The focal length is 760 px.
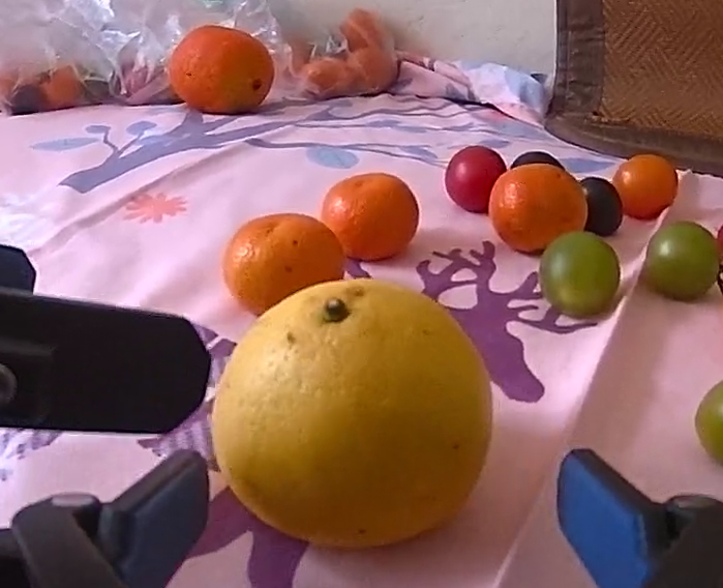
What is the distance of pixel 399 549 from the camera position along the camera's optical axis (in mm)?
170

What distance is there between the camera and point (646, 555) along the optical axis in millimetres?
91

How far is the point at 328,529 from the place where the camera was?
14.7 centimetres

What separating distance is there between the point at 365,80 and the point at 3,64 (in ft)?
0.925

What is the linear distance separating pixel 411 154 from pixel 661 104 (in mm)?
206

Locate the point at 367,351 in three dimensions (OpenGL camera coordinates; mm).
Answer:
(1, -10, -138)

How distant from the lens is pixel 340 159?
41.7cm

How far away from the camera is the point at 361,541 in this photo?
0.504 ft

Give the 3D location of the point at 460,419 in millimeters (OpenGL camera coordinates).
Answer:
(18, -23, -141)

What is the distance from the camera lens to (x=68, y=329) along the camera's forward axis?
97 millimetres

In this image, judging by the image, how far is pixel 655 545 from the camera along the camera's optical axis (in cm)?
9.1

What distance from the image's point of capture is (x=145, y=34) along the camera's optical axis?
55.1 centimetres

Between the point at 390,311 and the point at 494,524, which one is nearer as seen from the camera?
the point at 390,311

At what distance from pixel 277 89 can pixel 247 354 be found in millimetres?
422

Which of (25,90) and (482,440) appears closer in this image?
(482,440)

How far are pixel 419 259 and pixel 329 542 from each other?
16.1cm

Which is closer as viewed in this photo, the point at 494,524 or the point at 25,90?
the point at 494,524

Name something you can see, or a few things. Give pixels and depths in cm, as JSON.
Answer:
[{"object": "large round yellow citrus fruit", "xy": [354, 415], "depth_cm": 13.5}]
